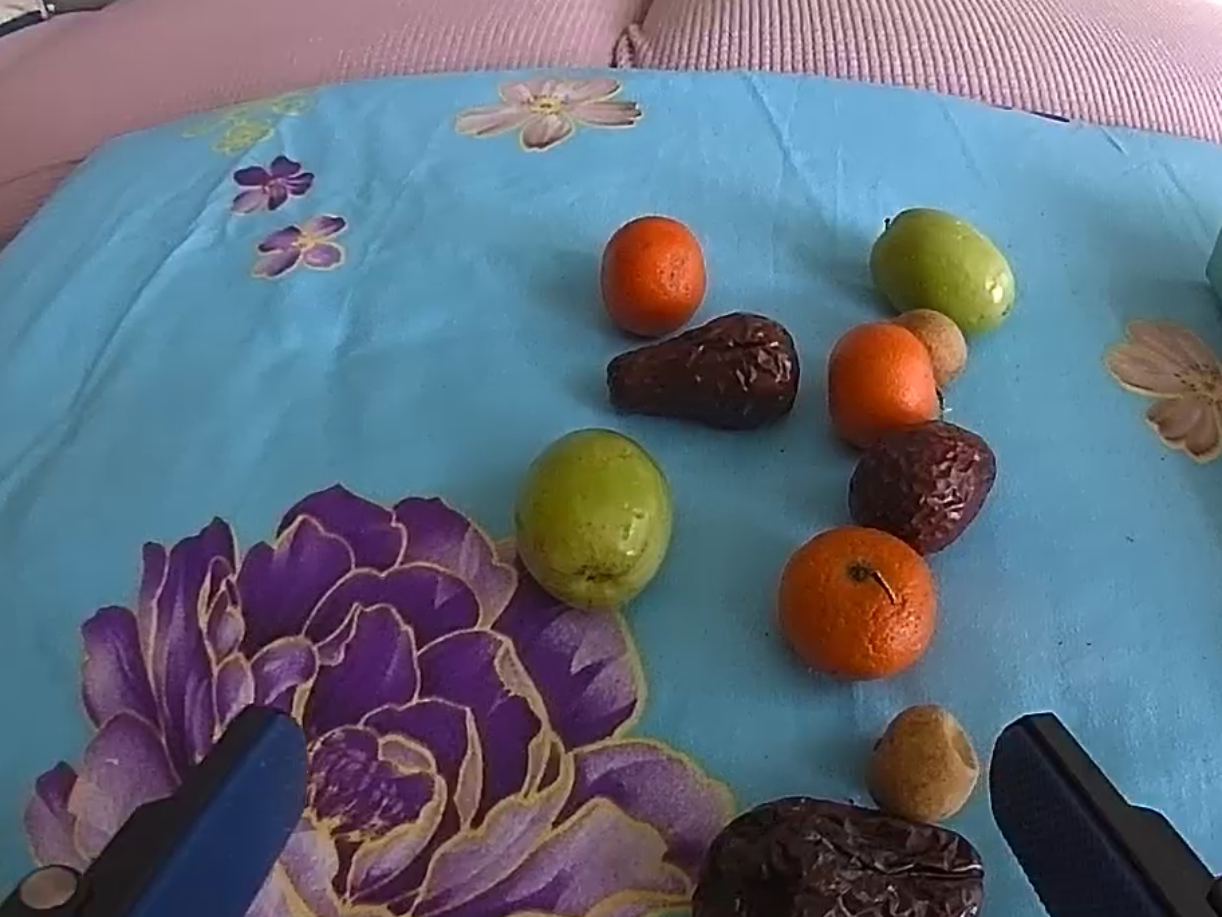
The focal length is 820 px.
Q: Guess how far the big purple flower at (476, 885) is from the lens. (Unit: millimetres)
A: 155 millimetres
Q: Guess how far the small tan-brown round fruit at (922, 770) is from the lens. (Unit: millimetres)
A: 152 millimetres
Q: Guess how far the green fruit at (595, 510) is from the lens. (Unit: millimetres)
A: 186 millimetres
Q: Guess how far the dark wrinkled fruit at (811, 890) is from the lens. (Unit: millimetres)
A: 128 millimetres
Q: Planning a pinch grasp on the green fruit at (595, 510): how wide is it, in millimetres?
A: 36 millimetres
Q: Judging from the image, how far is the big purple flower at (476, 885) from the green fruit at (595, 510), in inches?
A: 3.4 inches
